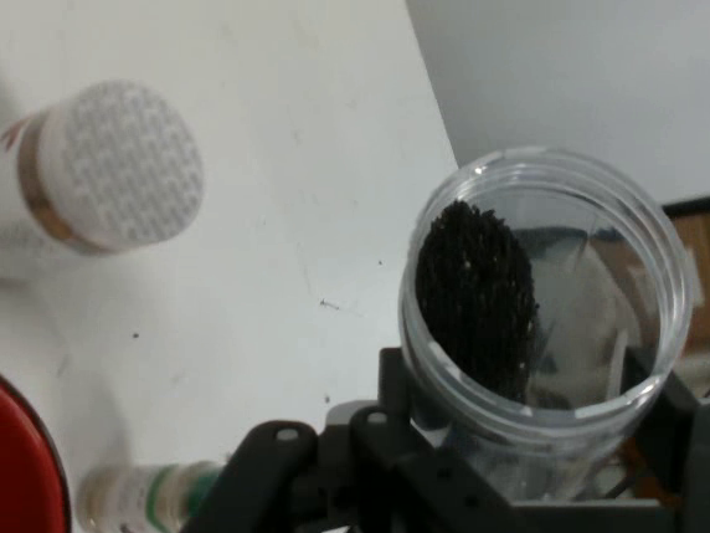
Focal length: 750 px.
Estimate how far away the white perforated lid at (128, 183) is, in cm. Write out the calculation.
Real size ≈ 5.9 cm
Opposite edges: (83, 92), (157, 241)
Apparent size = √((157 − 83)² + (241 − 92)²) = 166 px
Distance from the camera = focal length × real size / apparent size = 750 × 5.9 / 166 = 26.7 cm
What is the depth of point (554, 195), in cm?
18.8
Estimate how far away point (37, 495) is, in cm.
30.8
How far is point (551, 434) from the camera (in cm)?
15.6
